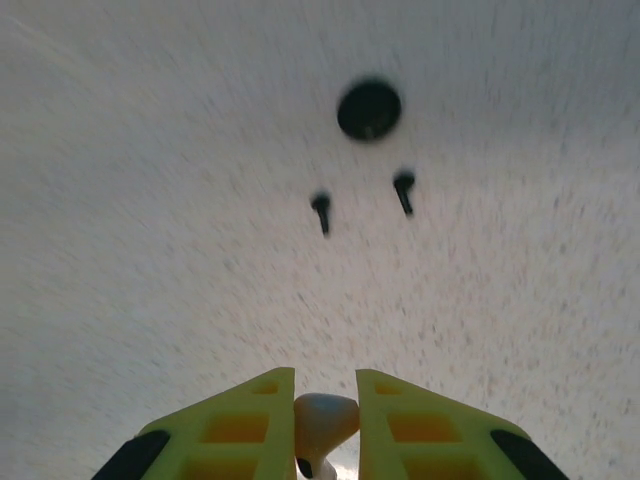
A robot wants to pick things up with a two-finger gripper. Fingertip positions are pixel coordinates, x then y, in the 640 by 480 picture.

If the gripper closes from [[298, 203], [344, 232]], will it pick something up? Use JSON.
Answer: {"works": false, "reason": "slips"}

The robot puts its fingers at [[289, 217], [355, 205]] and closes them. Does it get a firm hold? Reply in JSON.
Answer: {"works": true}

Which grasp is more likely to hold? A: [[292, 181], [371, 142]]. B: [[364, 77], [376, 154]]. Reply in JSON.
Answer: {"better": "B", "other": "finger_hits_object"}

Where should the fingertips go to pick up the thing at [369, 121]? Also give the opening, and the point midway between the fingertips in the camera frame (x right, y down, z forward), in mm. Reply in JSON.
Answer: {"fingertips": [[331, 138], [411, 91]], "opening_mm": 70, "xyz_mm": [38, -100, 303]}

